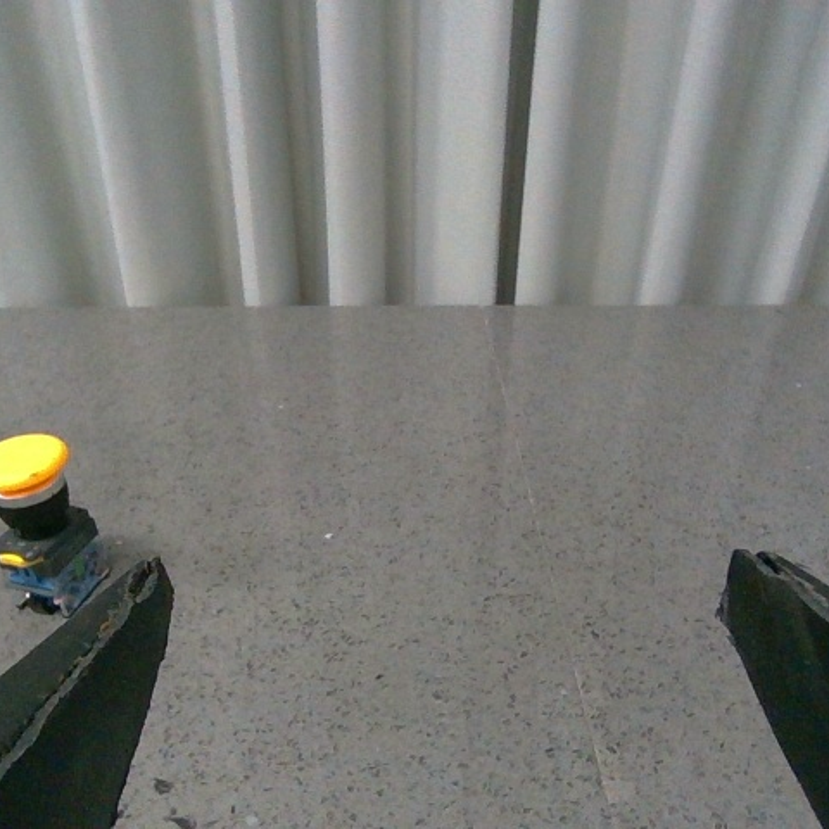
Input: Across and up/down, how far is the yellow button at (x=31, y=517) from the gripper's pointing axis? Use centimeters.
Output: left by 15.3 centimeters / down by 11.0 centimeters
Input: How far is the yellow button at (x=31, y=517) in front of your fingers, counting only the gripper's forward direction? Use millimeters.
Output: 154 millimeters
